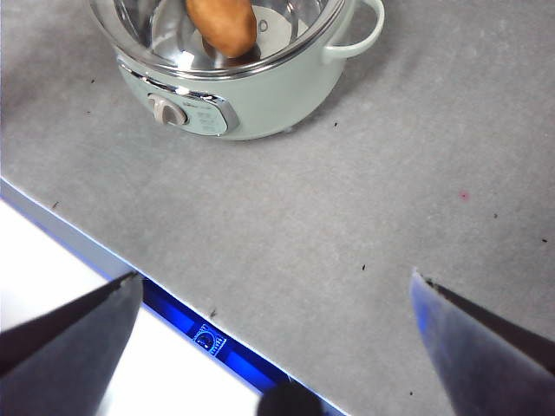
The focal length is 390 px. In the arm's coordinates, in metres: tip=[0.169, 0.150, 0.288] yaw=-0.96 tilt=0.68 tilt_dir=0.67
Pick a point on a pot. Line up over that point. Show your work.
Pot: pixel (277, 96)
Spot straight below the gripper: (294, 315)
Offset right in the picture ≈ -0.015 m
Offset up in the picture ≈ 0.191 m
Picture right, in the arm's axes = (cos(yaw), sin(yaw)) = (cos(-0.96), sin(-0.96)) = (0.574, -0.819)
Picture up, in the arm's axes = (-sin(yaw), cos(yaw)) = (0.819, 0.574)
Move = offset right · picture right + offset up · picture up = -0.015 · (0.574, -0.819) + 0.191 · (0.819, 0.574) = (0.148, 0.122) m
Target = tip + move = (0.169, 0.150) + (0.148, 0.122) = (0.317, 0.272) m
Distance to move = √(0.148² + 0.122²) = 0.192 m
Already lined up (within 0.02 m)? 0.192 ≥ 0.02, so no
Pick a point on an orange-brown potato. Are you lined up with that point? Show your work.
Orange-brown potato: pixel (223, 24)
Spot straight below the gripper: (294, 315)
Offset right in the picture ≈ -0.068 m
Offset up in the picture ≈ 0.261 m
Picture right, in the arm's axes = (cos(yaw), sin(yaw)) = (cos(-0.96), sin(-0.96)) = (0.574, -0.819)
Picture up, in the arm's axes = (-sin(yaw), cos(yaw)) = (0.819, 0.574)
Move = offset right · picture right + offset up · picture up = -0.068 · (0.574, -0.819) + 0.261 · (0.819, 0.574) = (0.175, 0.206) m
Target = tip + move = (0.169, 0.150) + (0.175, 0.206) = (0.344, 0.356) m
Distance to move = √(0.175² + 0.206²) = 0.270 m
Lined up (within 0.02 m)? 0.270 ≥ 0.02, so no
